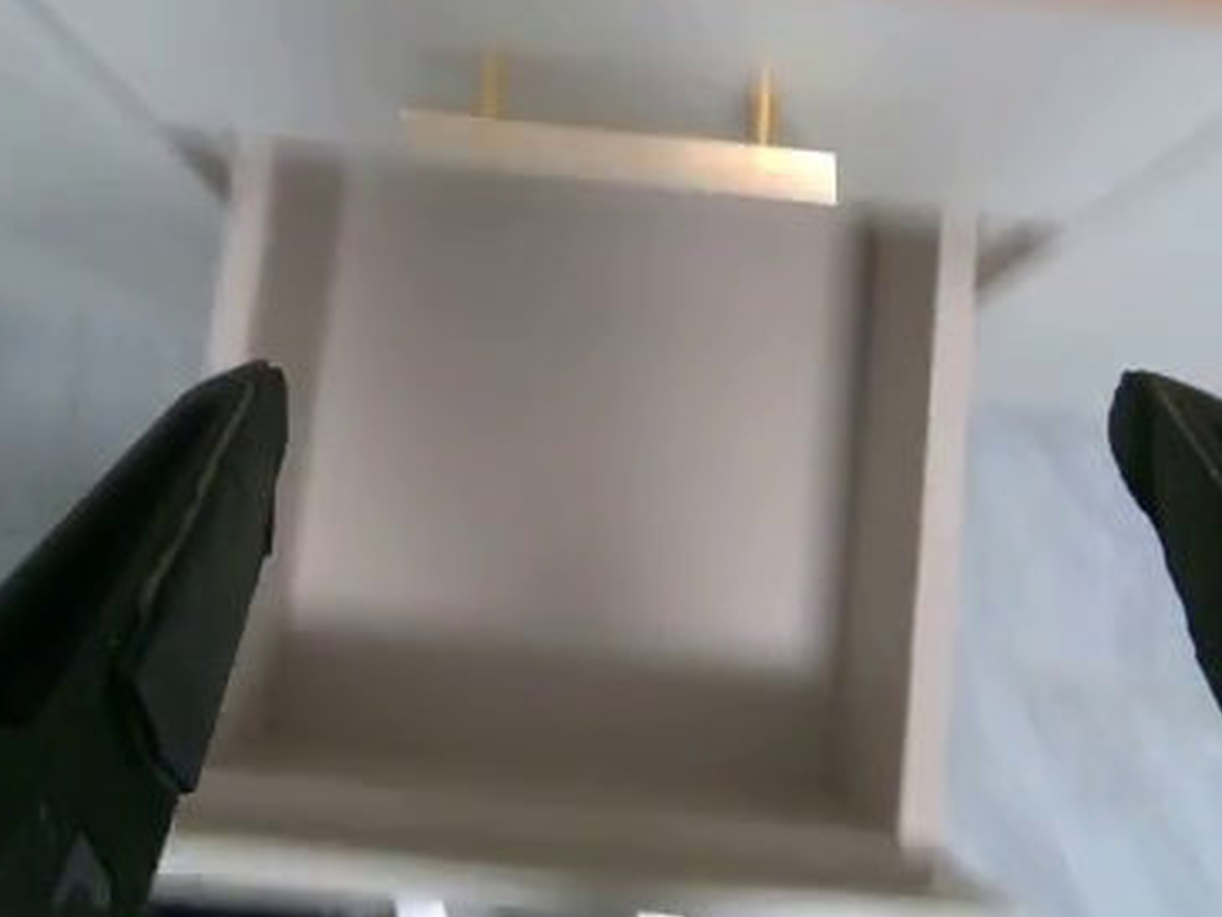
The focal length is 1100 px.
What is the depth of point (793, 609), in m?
0.655
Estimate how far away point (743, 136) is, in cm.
39.4
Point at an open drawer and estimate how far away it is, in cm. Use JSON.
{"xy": [579, 465], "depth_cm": 65.9}
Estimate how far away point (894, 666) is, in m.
0.535
